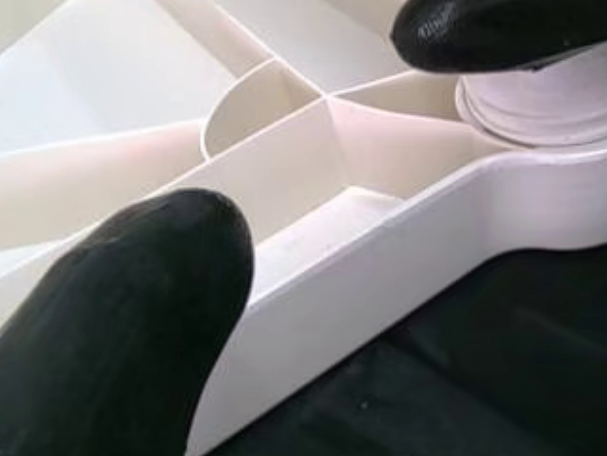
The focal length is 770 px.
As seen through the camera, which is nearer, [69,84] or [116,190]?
[116,190]

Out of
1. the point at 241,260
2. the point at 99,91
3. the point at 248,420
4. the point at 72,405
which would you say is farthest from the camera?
the point at 99,91

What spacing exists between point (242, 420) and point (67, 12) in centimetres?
17.1

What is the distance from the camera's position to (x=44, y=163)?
0.531 ft

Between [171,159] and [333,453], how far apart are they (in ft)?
0.215

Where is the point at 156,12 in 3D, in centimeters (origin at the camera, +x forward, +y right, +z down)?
(24.1, -4.4, -6.6)

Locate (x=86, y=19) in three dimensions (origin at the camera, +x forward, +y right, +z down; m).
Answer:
(0.249, -0.067, -0.065)

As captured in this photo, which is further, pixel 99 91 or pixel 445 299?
pixel 99 91

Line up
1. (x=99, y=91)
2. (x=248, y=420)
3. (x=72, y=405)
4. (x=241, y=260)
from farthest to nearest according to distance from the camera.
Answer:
(x=99, y=91), (x=248, y=420), (x=241, y=260), (x=72, y=405)

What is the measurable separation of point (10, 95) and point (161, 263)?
16.9 cm

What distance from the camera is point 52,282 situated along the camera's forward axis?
74mm

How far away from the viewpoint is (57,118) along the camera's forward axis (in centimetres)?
21.5

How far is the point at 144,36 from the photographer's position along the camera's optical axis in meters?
0.234

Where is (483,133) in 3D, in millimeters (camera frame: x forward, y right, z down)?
(132, 31, -16)

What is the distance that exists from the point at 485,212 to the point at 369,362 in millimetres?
34

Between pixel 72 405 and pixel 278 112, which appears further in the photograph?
pixel 278 112

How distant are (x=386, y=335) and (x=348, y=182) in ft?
0.118

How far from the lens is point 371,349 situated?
5.58 inches

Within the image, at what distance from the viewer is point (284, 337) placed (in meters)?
0.128

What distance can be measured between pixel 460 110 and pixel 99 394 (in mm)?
92

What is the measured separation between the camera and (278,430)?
137 millimetres

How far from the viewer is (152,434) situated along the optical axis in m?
0.072

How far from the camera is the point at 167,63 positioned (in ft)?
0.724
